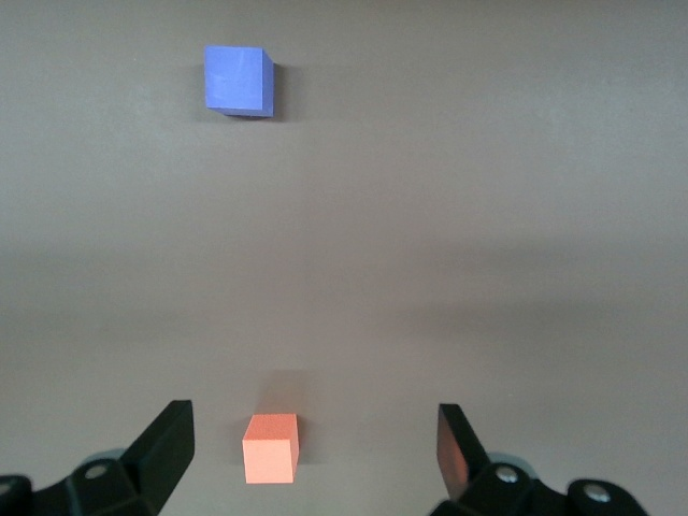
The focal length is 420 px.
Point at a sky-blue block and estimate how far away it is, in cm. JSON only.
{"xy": [240, 72], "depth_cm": 41.8}
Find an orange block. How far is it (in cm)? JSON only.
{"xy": [271, 438], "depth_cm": 52.2}
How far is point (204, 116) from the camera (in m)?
0.483
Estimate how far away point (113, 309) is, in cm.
53.5
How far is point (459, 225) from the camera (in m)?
0.510
